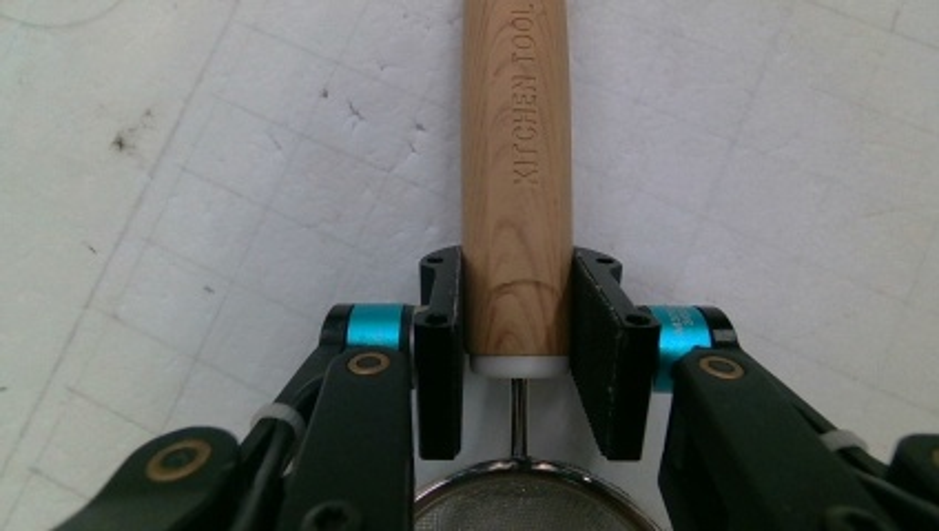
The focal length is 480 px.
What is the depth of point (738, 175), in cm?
11.2
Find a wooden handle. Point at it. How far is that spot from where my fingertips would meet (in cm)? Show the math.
Where the fingertips would meet: pixel (510, 297), depth ≈ 11.4 cm
Wooden handle: pixel (517, 80), depth ≈ 8.6 cm
Forward = object depth − fingertip depth = 8.6 − 11.4 = -2.8 cm
Right of the fingertips ≈ -0.1 cm
Down from the fingertips ≈ -4.1 cm
Total distance = √(forward² + right² + down²) = √((-2.8)² + (-0.1)² + (-4.1)²) = 5.0 cm
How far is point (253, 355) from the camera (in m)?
0.112
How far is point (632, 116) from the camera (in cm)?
11.4
